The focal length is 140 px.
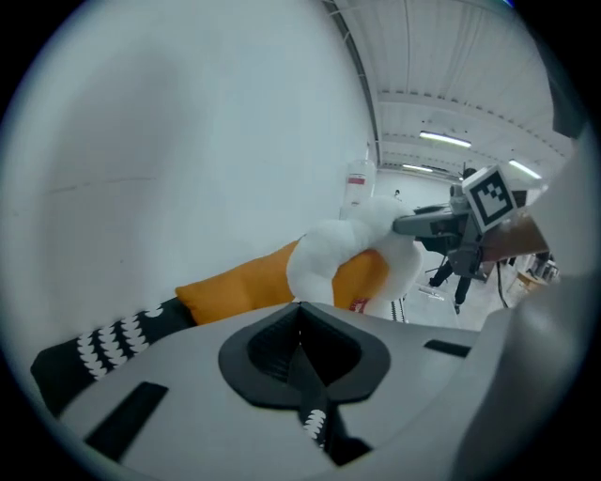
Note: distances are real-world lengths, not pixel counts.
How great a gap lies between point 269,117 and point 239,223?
38.9cm

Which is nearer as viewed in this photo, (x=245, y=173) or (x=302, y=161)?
(x=245, y=173)

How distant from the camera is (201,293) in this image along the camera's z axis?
0.24 meters

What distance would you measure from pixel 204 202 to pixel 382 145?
5542 mm

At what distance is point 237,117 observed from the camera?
0.33 m

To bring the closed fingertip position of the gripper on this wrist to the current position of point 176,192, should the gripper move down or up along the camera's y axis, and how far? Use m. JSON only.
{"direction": "up", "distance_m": 0.152}

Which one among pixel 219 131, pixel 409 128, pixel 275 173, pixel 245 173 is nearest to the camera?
pixel 219 131

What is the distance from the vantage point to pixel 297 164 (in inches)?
24.71

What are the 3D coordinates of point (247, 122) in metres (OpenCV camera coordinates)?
(-0.162, -0.348, 0.358)

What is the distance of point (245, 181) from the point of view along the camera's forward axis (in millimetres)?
417

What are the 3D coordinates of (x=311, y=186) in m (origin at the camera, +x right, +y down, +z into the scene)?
(0.064, -0.280, 0.791)

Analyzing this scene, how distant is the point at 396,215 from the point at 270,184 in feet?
1.44

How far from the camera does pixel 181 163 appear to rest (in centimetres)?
25.1

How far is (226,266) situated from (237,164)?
0.32m

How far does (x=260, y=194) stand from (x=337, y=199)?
0.95 meters

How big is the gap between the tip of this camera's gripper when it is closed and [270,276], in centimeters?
25.9

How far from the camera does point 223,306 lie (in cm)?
24.6

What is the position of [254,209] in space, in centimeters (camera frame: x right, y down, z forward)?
(-15.6, -9.1, 47.6)

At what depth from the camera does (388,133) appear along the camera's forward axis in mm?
3078

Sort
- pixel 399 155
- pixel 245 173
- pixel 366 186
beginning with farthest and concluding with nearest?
pixel 399 155
pixel 366 186
pixel 245 173

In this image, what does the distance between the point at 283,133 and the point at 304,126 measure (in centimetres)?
18.7

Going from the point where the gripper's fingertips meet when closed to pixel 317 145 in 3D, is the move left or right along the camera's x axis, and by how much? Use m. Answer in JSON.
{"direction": "right", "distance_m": 0.096}

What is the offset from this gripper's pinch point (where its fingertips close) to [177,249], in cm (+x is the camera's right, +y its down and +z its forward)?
(-31.0, -1.8, 17.5)

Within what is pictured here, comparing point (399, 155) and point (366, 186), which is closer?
point (366, 186)

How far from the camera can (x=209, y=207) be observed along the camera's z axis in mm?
339

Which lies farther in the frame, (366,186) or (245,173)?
(366,186)

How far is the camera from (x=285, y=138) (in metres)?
0.52
